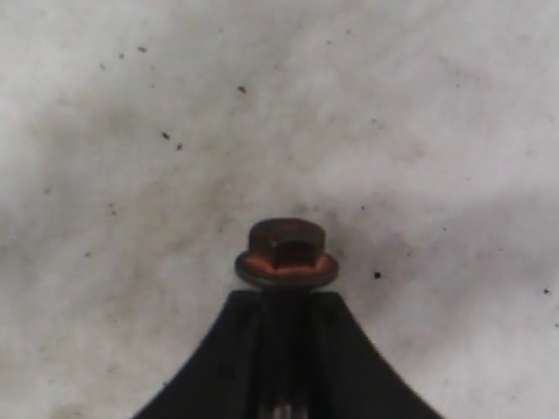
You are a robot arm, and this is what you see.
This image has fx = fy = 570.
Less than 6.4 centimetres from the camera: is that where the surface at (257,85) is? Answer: No.
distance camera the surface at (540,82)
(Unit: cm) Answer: About 13.4 centimetres from the camera.
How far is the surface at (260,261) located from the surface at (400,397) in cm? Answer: Somewhere around 4.3 centimetres.
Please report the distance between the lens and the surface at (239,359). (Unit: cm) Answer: Maybe 8.9 centimetres.
